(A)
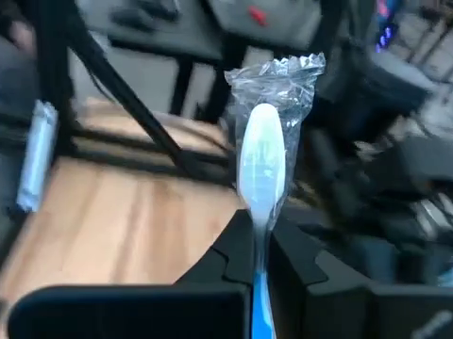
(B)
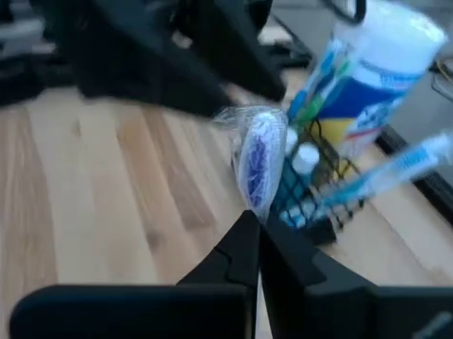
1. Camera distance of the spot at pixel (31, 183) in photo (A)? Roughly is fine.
44 cm.
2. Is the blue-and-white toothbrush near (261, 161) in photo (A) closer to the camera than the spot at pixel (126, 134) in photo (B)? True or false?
True.
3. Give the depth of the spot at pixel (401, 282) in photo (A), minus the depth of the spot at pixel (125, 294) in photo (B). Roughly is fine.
18 cm.
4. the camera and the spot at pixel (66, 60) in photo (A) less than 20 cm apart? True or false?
False.
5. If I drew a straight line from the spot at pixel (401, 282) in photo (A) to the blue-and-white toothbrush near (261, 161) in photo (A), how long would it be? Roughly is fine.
18 cm.
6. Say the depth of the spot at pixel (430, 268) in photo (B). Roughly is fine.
38 cm.
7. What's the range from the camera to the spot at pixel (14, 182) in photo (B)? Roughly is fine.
34 cm.
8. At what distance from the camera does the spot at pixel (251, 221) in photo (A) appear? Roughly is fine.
9 cm.
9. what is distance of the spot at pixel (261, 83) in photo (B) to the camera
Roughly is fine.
13 cm.
